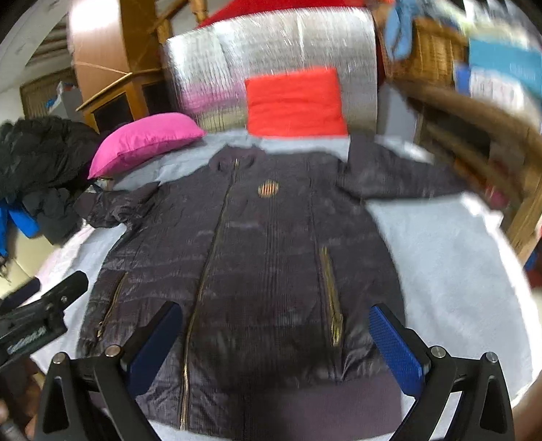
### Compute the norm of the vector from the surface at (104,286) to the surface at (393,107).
About 123.5 centimetres apart.

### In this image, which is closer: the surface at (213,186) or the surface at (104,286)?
The surface at (104,286) is closer.

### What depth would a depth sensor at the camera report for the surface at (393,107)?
Close to 86.2 centimetres.

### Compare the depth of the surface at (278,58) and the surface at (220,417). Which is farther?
The surface at (278,58) is the farther one.

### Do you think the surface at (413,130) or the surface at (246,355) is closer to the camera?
The surface at (246,355) is nearer.

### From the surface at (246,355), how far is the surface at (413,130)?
It's about 118.8 centimetres.

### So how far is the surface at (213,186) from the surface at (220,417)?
That's roughly 45.9 centimetres.

